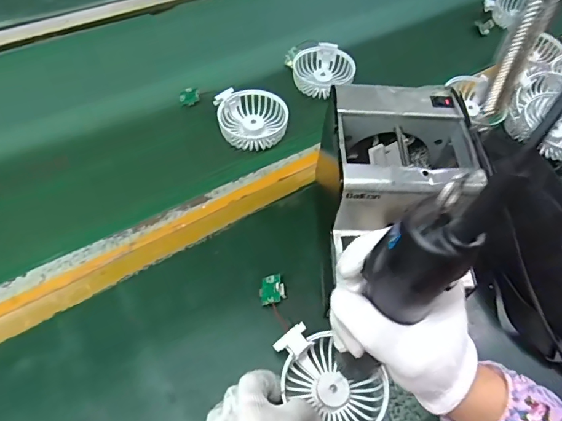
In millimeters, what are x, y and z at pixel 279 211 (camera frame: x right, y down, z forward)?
(-1, 1, 503)

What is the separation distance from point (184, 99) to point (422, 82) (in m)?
0.436

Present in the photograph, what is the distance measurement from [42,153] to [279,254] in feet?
1.046

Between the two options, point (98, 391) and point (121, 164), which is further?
point (121, 164)

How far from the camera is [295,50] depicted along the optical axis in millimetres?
656

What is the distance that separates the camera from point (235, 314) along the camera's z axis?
43.6 centimetres

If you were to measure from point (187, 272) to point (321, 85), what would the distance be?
1.064 ft

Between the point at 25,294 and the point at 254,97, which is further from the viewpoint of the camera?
the point at 254,97

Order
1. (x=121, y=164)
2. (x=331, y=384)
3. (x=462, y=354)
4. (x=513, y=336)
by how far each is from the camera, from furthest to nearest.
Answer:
1. (x=121, y=164)
2. (x=513, y=336)
3. (x=331, y=384)
4. (x=462, y=354)

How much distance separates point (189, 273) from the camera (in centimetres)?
46.1

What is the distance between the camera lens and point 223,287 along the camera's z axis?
1.483 ft

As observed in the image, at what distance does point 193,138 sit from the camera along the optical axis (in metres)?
0.613

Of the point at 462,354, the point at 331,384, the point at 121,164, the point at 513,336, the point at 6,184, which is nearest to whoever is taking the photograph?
the point at 462,354

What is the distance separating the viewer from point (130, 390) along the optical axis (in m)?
0.401

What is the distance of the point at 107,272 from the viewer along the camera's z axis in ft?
1.515

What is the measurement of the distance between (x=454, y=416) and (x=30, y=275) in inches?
16.13

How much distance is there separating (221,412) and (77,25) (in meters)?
0.637

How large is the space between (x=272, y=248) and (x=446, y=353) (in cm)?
24.7

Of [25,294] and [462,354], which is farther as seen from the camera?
[25,294]

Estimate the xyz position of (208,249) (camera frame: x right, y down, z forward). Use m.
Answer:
(-0.077, 0.042, 0.476)

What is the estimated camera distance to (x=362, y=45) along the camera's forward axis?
2.750 ft

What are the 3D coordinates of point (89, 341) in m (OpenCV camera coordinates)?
(-0.177, 0.122, 0.423)

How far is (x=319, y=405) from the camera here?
15.07 inches
